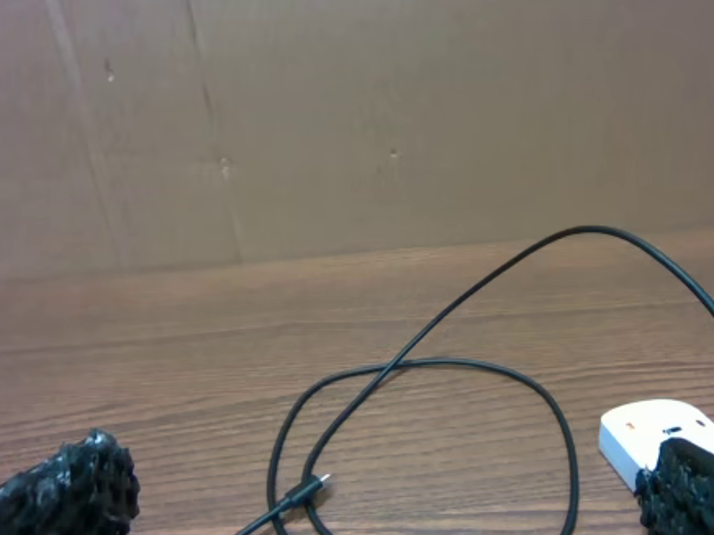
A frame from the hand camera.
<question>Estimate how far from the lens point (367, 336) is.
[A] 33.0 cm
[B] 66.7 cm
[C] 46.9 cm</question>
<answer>C</answer>
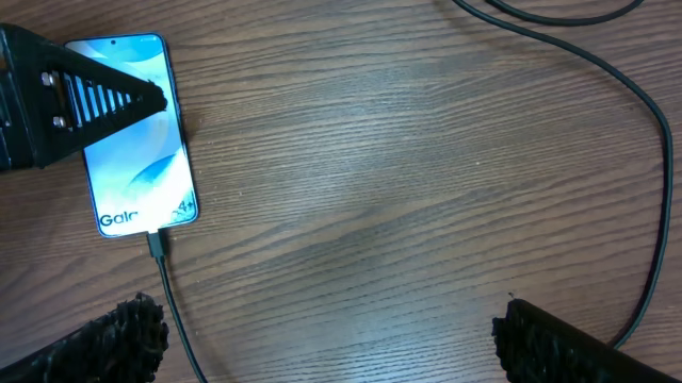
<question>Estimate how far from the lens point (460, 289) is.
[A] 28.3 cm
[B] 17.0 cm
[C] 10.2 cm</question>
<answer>A</answer>
